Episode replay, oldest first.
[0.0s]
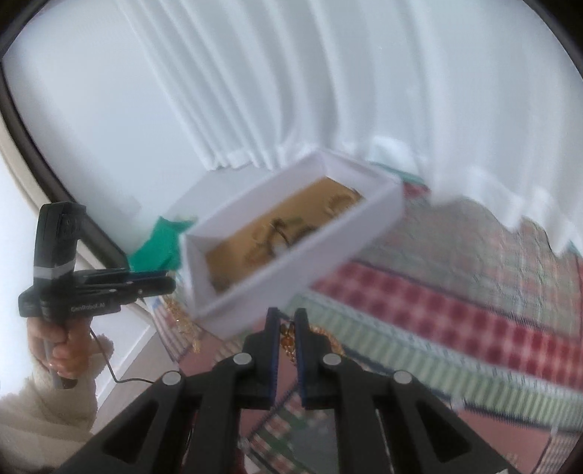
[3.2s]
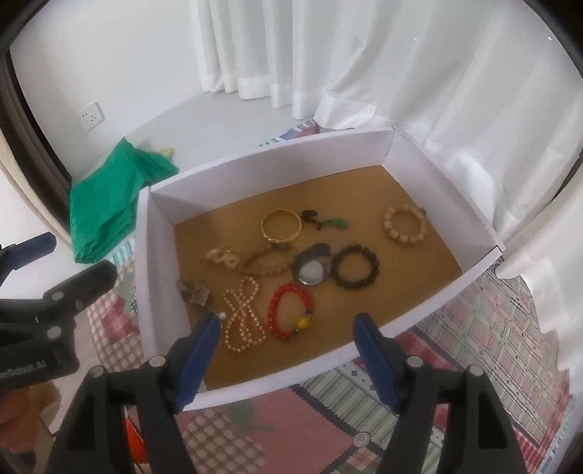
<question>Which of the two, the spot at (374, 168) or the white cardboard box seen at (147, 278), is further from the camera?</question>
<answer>the spot at (374, 168)</answer>
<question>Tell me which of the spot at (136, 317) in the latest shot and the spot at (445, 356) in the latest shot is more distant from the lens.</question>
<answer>the spot at (136, 317) in the latest shot</answer>
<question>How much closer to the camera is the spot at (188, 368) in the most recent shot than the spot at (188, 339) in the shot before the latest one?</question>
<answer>0.373 m</answer>
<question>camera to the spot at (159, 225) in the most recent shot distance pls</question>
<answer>0.303 m</answer>
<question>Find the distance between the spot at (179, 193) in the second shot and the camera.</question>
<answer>0.323 m</answer>
